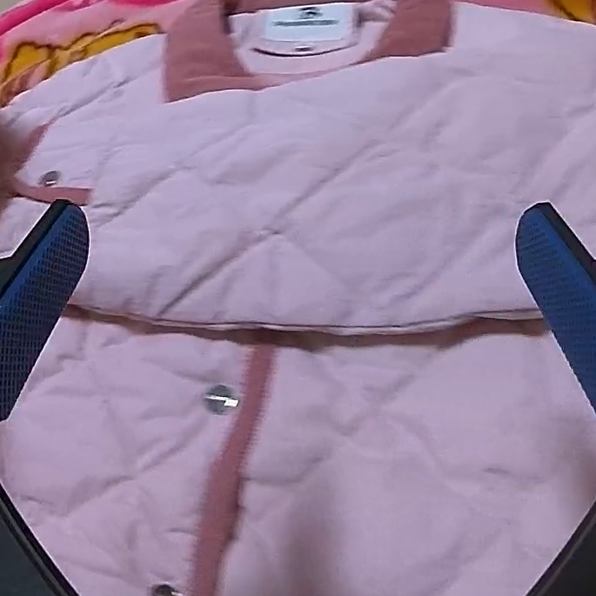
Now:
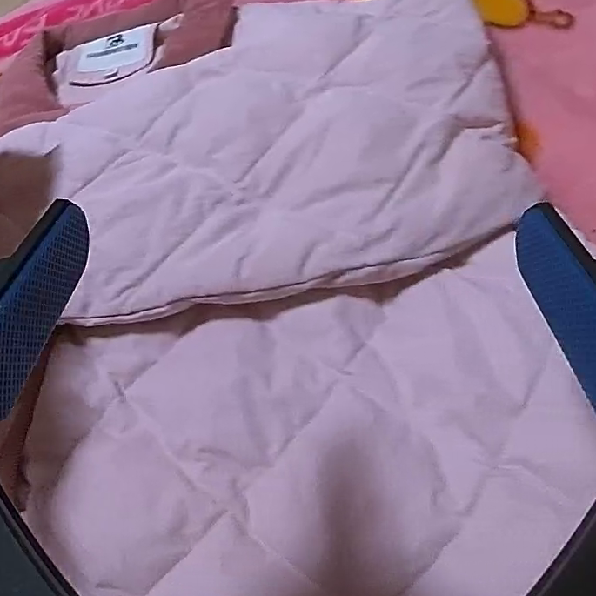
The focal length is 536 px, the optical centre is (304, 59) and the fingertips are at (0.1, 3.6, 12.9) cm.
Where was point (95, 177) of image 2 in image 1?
[345, 167]
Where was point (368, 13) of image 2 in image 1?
out of view
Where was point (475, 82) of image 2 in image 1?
out of view
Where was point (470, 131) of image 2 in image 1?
out of view
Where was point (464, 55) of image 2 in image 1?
out of view
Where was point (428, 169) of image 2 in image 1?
out of view
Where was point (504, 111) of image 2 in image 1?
out of view
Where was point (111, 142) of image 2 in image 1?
[357, 129]
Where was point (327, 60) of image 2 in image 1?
[588, 81]
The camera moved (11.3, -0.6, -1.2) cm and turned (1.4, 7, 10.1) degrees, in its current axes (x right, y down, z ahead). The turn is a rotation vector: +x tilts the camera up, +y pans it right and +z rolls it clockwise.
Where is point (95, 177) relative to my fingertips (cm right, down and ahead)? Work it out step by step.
In image 1: (345, 167)
Lens distortion: too large to triangulate
Estimated depth ≈ 25.7 cm
Right of the camera ≈ -10.8 cm
Down from the camera ≈ 6.1 cm
From the fingertips = (right, down, depth) − fingertips = (-10.8, 6.1, 25.7) − (0.1, 3.6, 12.9) = (-10.9, 2.5, 12.8) cm
If I closed now, would that point be between the fingertips? no
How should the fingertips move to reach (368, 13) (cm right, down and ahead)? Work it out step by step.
In image 1: out of view, so can't triangulate
Estimated depth ≈ 33.8 cm
Right of the camera = (x − centre x) × depth / focal length = (368 − 304) × 33.8 / 536 = 4.0 cm
Down from the camera = (y − centre y) × depth / focal length = (13 − 59) × 33.8 / 536 = -2.9 cm
From the fingertips = (right, down, depth) − fingertips = (4.0, -2.9, 33.8) − (0.1, 3.6, 12.9) = (3.9, -6.5, 20.9) cm
If I closed now, would that point be between the fingertips? no
